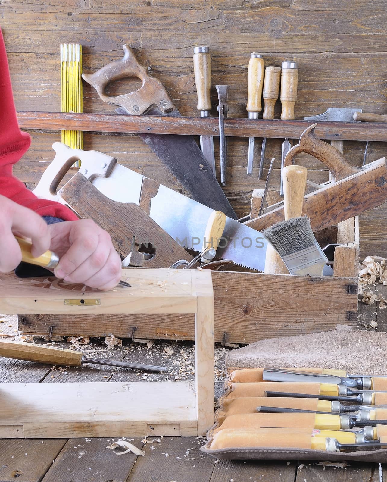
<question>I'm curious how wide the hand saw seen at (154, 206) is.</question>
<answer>0.4 ft</answer>
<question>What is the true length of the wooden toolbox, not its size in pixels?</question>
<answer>1.9 ft</answer>
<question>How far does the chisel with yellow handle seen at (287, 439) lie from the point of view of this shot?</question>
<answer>3.0 ft</answer>
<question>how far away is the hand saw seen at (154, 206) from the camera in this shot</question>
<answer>4.8 ft</answer>
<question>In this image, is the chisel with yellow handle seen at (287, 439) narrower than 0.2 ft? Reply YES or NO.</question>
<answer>YES</answer>
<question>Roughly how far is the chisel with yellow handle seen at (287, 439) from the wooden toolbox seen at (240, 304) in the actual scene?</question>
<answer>1.1 ft</answer>
